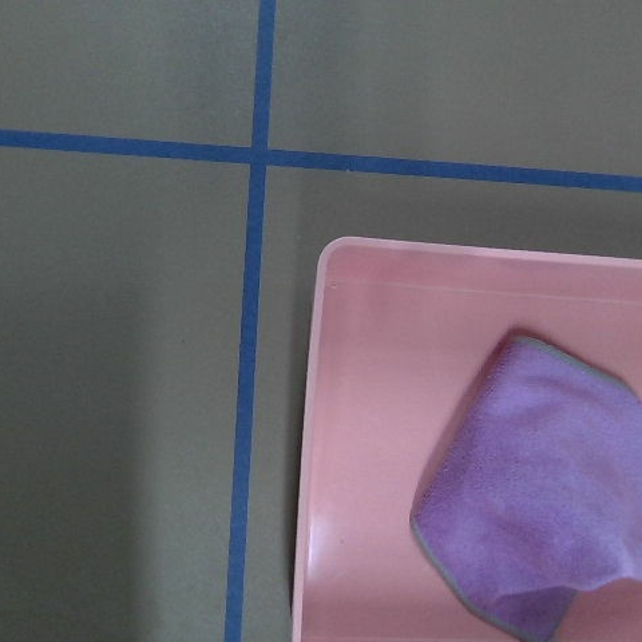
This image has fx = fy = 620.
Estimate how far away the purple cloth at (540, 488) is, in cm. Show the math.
Real span: about 13.5 cm
Endpoints: (485, 379), (590, 588)
Span in pixels = sqrt((590 - 485)^2 + (588 - 379)^2) = 234 px
Distance from the camera = focal length * real span / span in pixels = 620 * 13.5 / 234 = 35.8 cm
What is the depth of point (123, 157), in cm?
37.9
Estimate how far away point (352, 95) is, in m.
0.391
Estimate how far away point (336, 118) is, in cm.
39.0
